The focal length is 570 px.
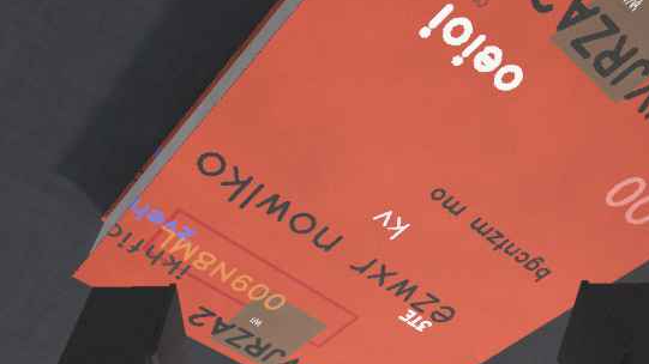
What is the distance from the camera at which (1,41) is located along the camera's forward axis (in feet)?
0.578

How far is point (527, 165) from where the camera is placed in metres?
0.167

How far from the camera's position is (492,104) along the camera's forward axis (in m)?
0.155

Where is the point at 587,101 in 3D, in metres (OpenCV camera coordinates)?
(0.070, -0.022, 0.155)

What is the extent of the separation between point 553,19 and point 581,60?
0.047ft

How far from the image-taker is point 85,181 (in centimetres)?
20.8

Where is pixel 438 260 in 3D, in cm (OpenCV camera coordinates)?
(3.7, 2.6, 18.9)

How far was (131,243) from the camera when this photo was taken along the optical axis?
0.184 metres

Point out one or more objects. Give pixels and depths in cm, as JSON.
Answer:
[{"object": "book", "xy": [419, 162], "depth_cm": 16.6}]

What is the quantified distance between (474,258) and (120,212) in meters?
0.120

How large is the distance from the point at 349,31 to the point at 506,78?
0.143ft

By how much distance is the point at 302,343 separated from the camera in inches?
8.38

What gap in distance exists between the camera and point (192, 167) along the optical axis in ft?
0.547

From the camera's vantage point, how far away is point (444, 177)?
169 millimetres
